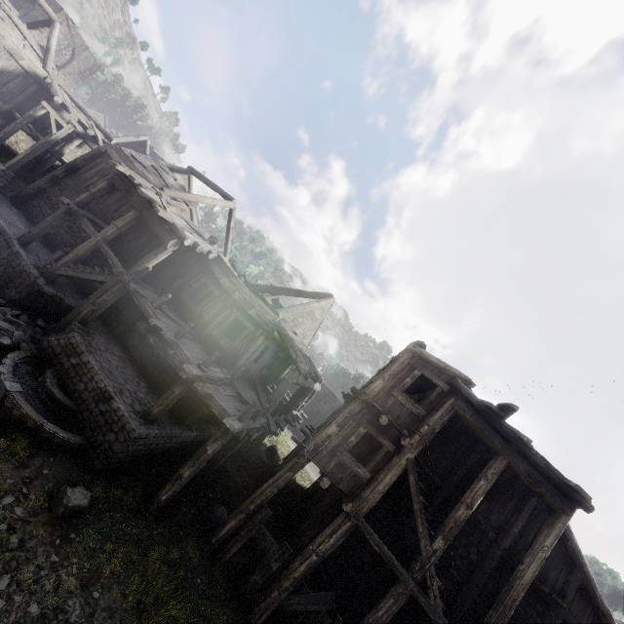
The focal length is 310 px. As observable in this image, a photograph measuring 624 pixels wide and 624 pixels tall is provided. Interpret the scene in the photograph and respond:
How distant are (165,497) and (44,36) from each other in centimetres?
4573

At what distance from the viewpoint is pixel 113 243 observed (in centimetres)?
1509

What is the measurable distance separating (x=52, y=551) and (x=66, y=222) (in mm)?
14792

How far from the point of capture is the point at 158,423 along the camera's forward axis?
10.8 meters

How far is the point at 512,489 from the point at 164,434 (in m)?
12.8

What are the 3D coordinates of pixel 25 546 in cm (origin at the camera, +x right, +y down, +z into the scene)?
(-601, 492, 655)

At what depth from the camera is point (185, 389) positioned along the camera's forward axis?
10.5m

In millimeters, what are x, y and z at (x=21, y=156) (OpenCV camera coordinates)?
(-13793, -7395, 14836)

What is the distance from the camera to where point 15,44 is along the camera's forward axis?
17734 mm

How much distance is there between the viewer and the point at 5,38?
17.3 metres

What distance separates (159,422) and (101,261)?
875 centimetres

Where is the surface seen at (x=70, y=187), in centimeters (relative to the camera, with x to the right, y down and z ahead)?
(-1271, -655, 1644)

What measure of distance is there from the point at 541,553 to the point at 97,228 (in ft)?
71.4

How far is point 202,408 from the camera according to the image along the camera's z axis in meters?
12.3

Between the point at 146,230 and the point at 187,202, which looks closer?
the point at 146,230

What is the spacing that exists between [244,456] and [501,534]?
10.8m

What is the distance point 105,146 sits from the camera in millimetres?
17094

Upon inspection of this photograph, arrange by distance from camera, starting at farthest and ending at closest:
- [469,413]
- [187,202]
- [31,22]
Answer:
[31,22]
[187,202]
[469,413]

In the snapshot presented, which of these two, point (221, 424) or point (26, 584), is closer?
point (26, 584)

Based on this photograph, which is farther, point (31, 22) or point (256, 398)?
point (31, 22)

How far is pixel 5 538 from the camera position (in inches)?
252

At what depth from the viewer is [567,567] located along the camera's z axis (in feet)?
36.1

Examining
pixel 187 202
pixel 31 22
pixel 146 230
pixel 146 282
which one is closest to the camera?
pixel 146 282
